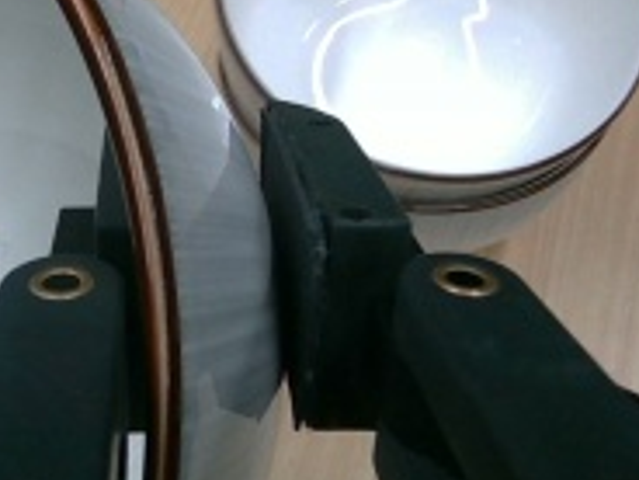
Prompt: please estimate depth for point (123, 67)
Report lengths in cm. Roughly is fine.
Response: 8 centimeters.

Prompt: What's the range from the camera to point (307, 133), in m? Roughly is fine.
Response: 0.10 meters.

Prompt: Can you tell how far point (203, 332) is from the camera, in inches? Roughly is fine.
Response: 3 inches.

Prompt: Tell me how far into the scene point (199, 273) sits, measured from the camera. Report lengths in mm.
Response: 79 millimeters.

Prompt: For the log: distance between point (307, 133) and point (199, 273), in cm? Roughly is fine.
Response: 3 centimeters.

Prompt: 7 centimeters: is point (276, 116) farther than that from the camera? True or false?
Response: True.

